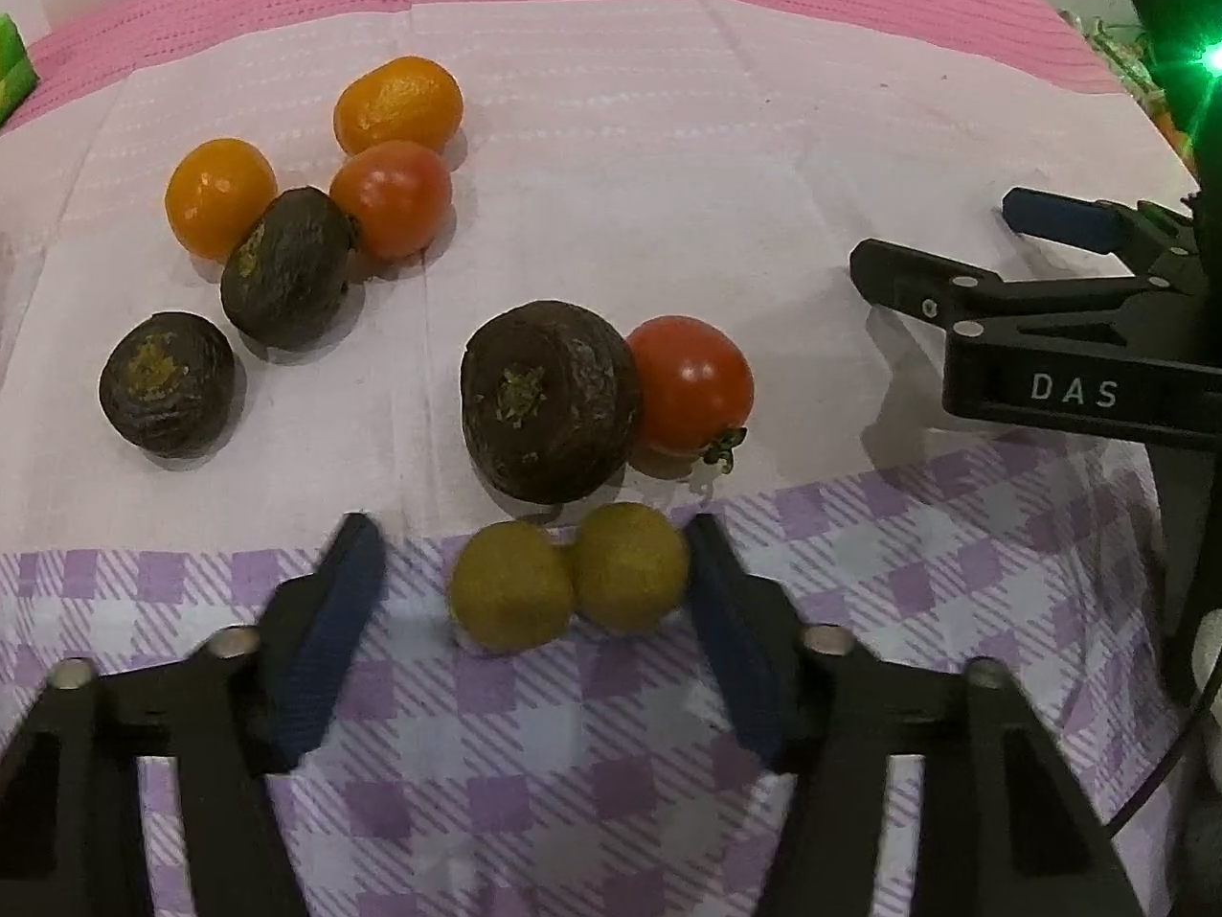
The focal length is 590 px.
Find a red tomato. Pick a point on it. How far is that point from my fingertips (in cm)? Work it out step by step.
Where the fingertips would meet: at (531, 528), depth ~ 13.1 cm
Red tomato: at (690, 384), depth ~ 11.2 cm
Ahead = object depth - fingertip depth = 11.2 - 13.1 = -1.9 cm
Right of the fingertips ~ 3.1 cm
Down from the fingertips ~ -3.3 cm
Total distance = sqrt(ahead**2 + right**2 + down**2) = sqrt((-1.9)**2 + 3.1**2 + (-3.3)**2) = 4.9 cm
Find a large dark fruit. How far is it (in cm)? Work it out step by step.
Position in the image: (551, 403)
Edges: (545, 299), (558, 506)
Size in pixels = sqrt((558 - 545)**2 + (506 - 299)**2) = 207 px
Physical size ~ 3.9 cm
Depth = focal length * physical size / size in pixels = 590 * 3.9 / 207 = 11.1 cm
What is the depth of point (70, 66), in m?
0.25
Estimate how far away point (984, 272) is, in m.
0.12
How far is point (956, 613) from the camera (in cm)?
11.0
